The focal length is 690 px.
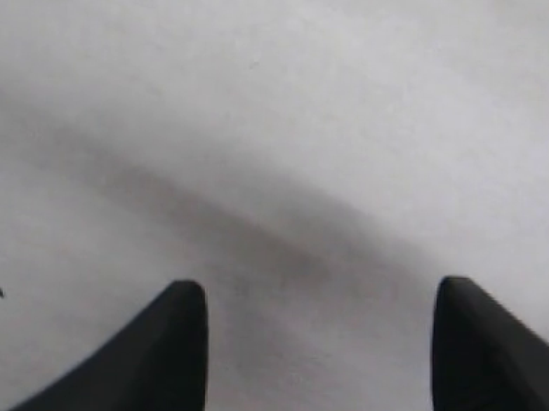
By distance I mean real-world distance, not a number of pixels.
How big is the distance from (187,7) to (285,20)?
0.021 metres

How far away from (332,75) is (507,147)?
0.147 feet

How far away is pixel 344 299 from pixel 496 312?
0.205 feet

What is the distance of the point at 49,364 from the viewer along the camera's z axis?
15.8cm

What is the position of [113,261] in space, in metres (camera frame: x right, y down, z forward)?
(-0.035, 0.012, 0.155)

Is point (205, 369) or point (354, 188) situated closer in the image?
point (205, 369)

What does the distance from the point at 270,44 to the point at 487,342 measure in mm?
84

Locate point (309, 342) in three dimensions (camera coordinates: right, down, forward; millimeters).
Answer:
(8, 32, 163)

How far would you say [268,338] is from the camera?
0.162 m

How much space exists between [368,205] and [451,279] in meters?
0.043

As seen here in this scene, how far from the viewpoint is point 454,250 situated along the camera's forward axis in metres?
0.162

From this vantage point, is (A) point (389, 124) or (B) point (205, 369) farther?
(A) point (389, 124)

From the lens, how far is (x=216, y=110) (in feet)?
0.495

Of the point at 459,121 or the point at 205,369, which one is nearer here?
the point at 205,369

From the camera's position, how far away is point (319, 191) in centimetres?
15.6

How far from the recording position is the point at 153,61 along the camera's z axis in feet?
0.484

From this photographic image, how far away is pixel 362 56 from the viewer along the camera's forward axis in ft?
0.498

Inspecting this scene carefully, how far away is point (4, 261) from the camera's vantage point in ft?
0.500

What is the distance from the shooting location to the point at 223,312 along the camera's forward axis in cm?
16.0

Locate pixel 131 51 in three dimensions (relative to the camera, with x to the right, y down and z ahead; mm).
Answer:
(-30, -33, 147)

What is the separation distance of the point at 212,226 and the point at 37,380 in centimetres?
5.1
